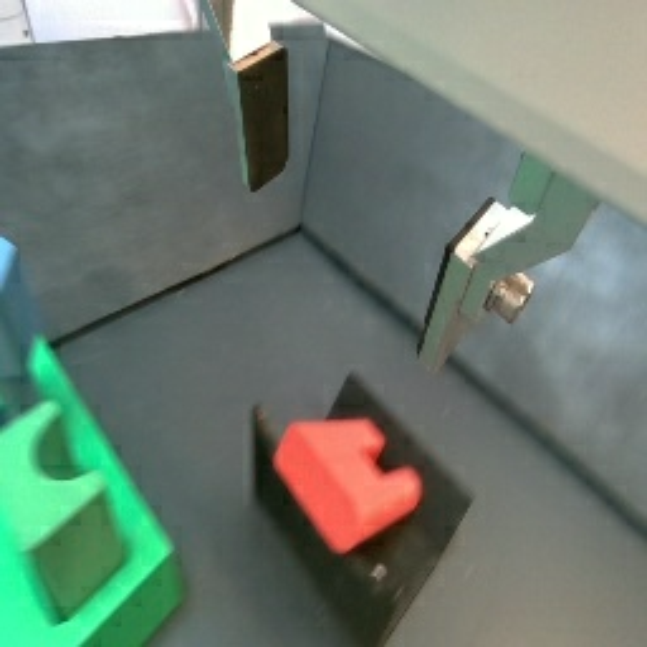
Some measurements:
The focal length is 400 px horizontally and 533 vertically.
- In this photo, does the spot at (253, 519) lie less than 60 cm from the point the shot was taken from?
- Yes
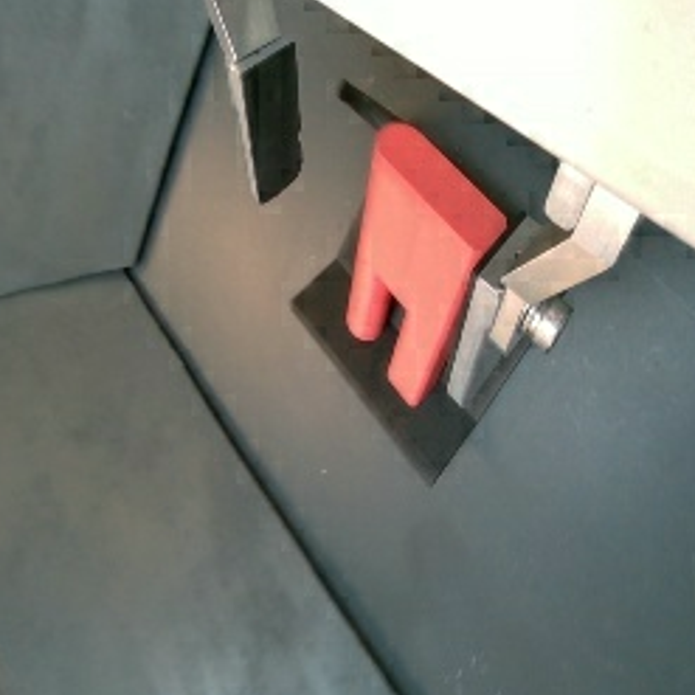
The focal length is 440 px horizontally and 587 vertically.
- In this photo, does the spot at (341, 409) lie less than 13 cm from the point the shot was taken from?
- No
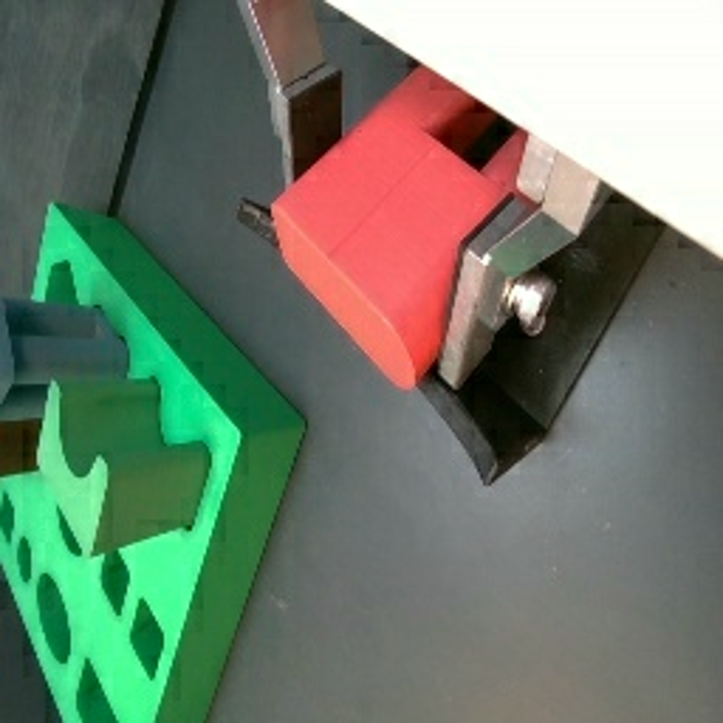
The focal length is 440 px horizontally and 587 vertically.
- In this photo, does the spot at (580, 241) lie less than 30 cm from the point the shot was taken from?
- Yes
